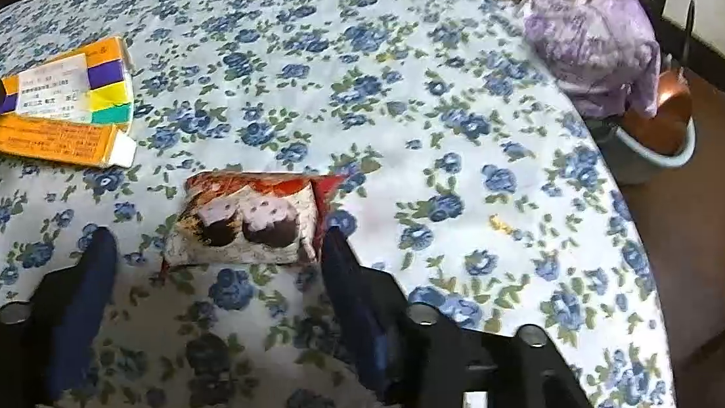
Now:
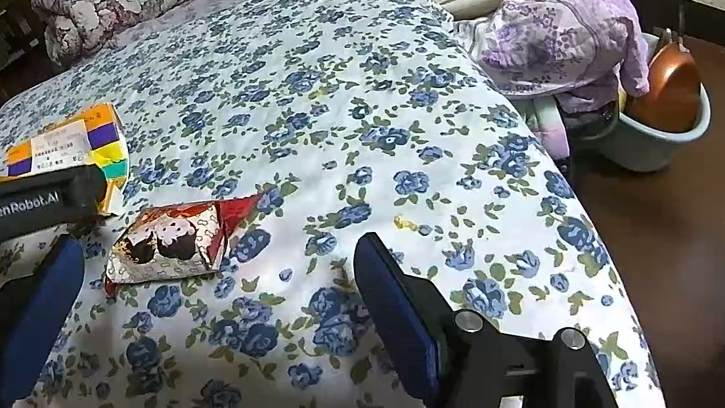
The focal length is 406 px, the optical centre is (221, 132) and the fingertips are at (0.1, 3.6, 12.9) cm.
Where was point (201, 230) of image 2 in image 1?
[303, 215]
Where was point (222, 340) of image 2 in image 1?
[311, 342]
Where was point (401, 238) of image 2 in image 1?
[496, 240]
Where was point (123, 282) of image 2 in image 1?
[179, 263]
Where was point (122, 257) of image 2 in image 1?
[188, 236]
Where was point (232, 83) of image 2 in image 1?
[280, 26]
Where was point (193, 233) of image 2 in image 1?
[294, 218]
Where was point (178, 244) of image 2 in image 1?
[274, 230]
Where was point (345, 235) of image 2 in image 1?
[441, 230]
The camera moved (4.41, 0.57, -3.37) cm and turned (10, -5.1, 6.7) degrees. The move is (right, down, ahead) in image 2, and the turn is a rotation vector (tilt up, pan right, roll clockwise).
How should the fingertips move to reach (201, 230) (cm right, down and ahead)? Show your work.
Match in image 1: (303, 215)
Lens distortion: small
Corrected for the turn = (303, 215) rotated by (-10, 5.1, -6.7) degrees = (361, 282)
Parallax in x = 361 − 201 = 160 px
Pixels from centre = 361 − 221 = 140 px
Depth = (focal length × move right − pixels from centre × move ahead) / parallax = (406 × 4.41 − 140 × (-3.37)) / 160 = (1790.46 − (-471.8)) / 160 = 2262.26 / 160 = 14.1 cm
Right of the camera = (x − centre x) × depth / focal length = (201 − 221) × 14.1 / 406 = -0.7 cm
Down from the camera = (y − centre y) × depth / focal length = (230 − 132) × 14.1 / 406 = 3.4 cm
Offset = (right, down, depth) − fingertips = (-0.7, 3.4, 14.1) − (0.1, 3.6, 12.9) = (-0.8, -0.2, 1.2) cm
Between the fingers? maybe
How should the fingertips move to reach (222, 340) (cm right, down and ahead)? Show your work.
Match in image 1: (311, 342)
Lens distortion: too large to triangulate
Depth ≈ 12.8 cm
Right of the camera ≈ 0.1 cm
Down from the camera ≈ 7.2 cm
Offset = (right, down, depth) − fingertips = (0.1, 7.2, 12.8) − (0.1, 3.6, 12.9) = (0.0, 3.6, -0.1) cm
Between the fingers? no
